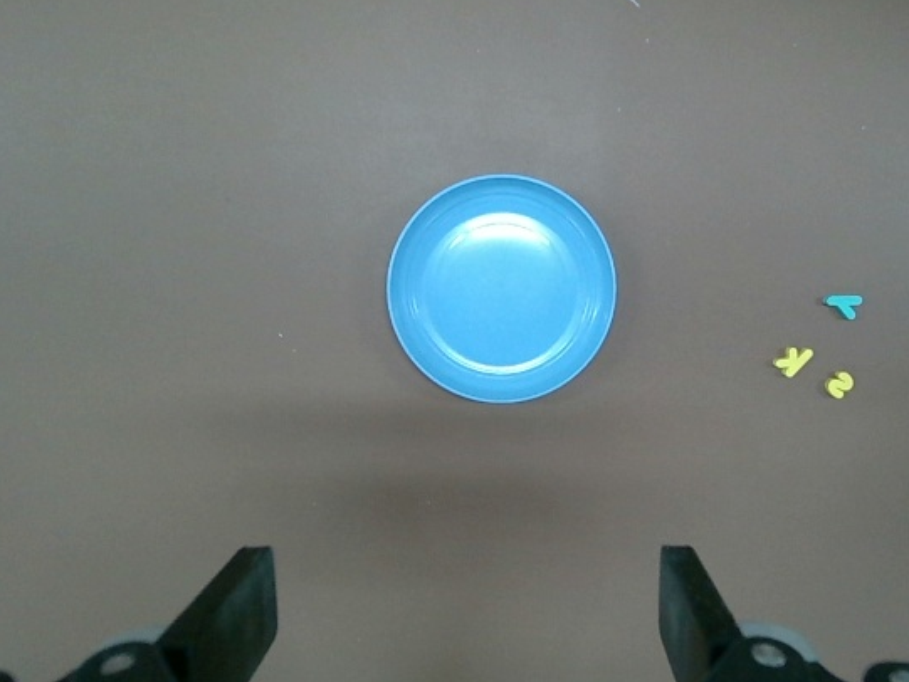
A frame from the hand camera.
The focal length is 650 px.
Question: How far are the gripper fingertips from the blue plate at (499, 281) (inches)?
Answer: 17

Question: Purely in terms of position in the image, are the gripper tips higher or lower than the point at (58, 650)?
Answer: higher

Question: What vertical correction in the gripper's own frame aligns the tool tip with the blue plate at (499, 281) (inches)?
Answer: up 2

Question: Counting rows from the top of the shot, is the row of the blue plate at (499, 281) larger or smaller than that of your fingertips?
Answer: smaller

